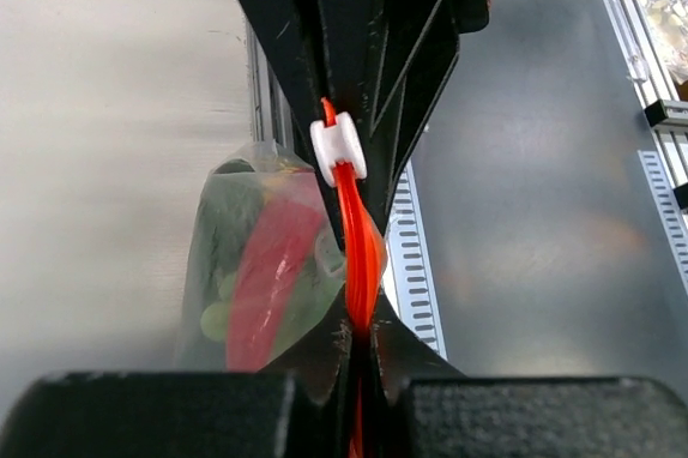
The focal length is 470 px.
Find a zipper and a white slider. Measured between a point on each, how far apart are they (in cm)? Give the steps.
Zipper: pixel (360, 246), depth ≈ 11.1 cm
White slider: pixel (338, 148), depth ≈ 11.2 cm
Difference in the image plane ≈ 2.4 cm
Depth difference = 11.2 - 11.1 = 0.1 cm
Distance = sqrt(difference in the image plane^2 + depth difference^2) = sqrt(2.4^2 + 0.1^2) = 2.4 cm
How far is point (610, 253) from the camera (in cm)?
52.7
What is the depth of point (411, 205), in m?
0.458
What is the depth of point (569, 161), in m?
0.556
